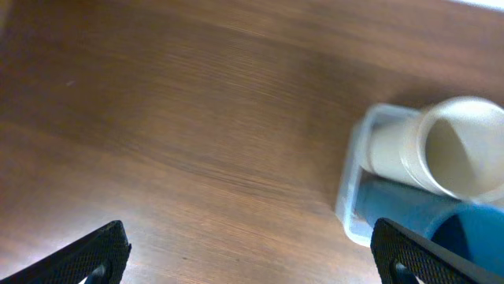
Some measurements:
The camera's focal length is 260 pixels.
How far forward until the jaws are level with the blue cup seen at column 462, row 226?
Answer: approx. 0.125 meters
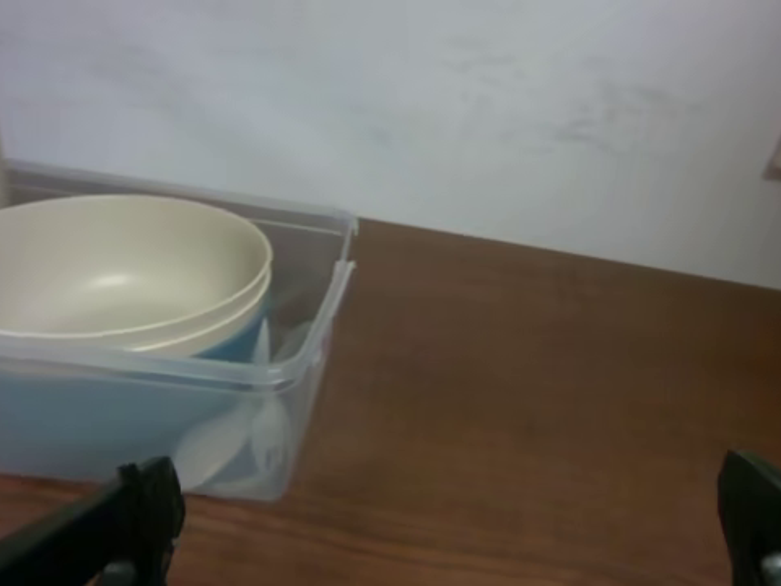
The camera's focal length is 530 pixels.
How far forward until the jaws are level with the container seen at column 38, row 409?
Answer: approx. 0.117 meters
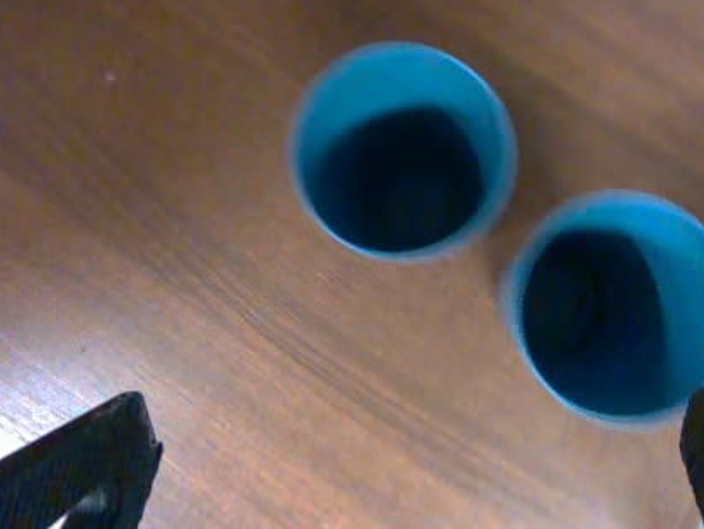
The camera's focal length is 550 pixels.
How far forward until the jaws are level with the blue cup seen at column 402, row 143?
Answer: approx. 0.266 meters
